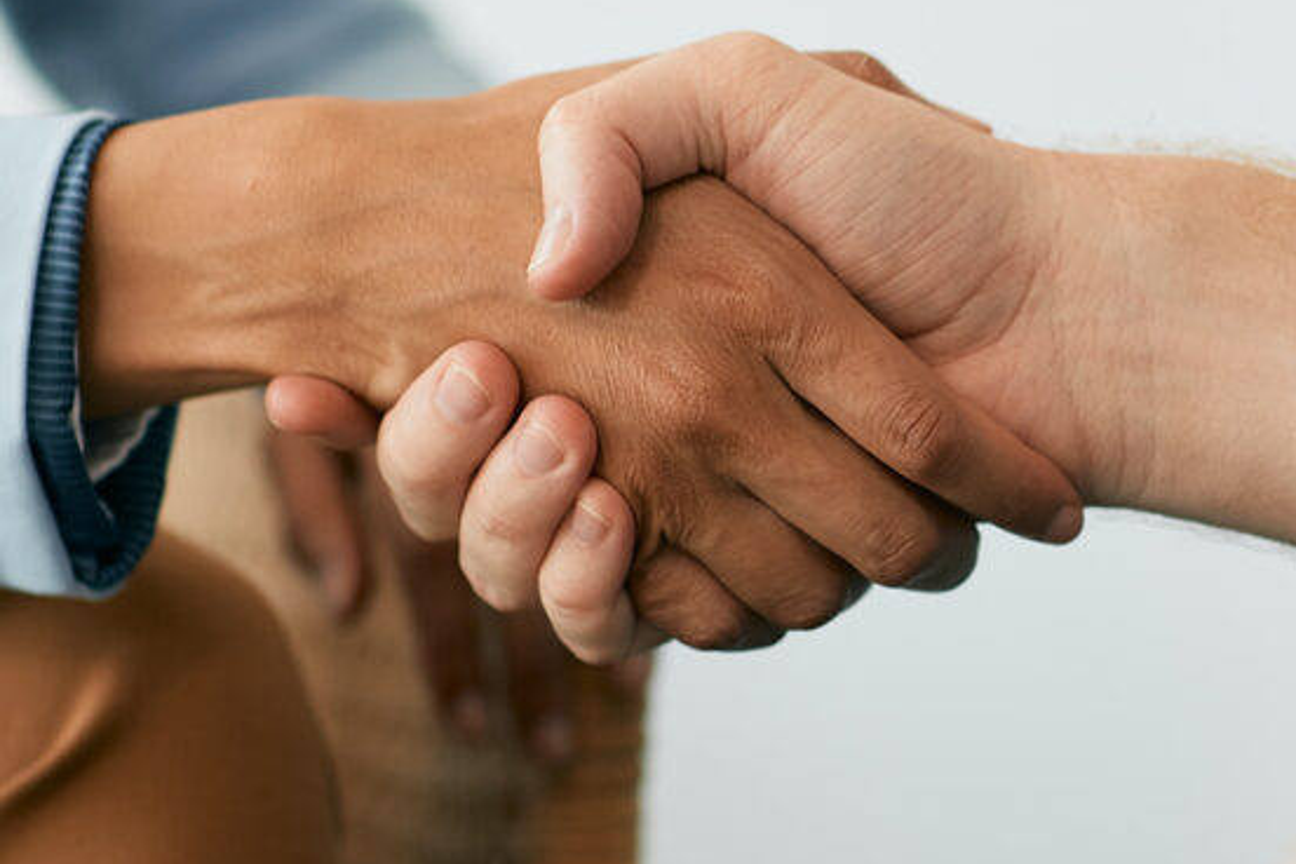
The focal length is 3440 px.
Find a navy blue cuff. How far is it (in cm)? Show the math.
Position in the image: (57, 400)
Edges: (81, 130), (104, 592)
Apparent span = √((104 − 81)² + (592 − 130)²) = 463 px
Actual span ≈ 9.2 cm
Depth = focal length × actual span ÷ apparent span = 3440 × 9.2 ÷ 463 = 68.4 cm
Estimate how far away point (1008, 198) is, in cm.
76.4
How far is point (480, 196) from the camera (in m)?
0.74
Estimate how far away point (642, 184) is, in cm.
73.7
